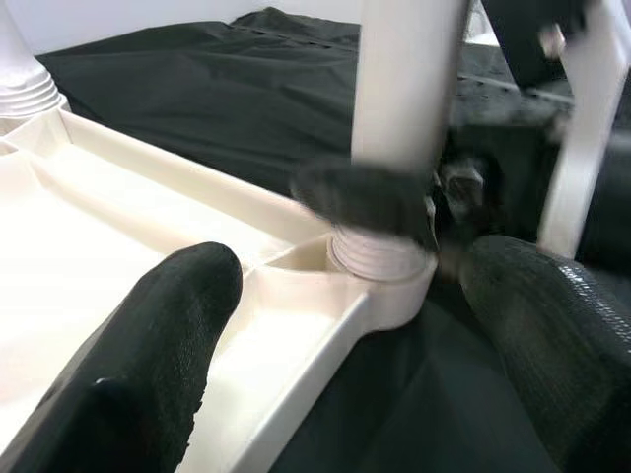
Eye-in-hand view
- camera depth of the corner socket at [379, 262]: 16.7 cm
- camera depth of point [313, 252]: 20.3 cm
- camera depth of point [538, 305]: 7.1 cm
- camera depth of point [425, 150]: 14.7 cm
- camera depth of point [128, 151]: 26.7 cm
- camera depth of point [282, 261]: 19.8 cm
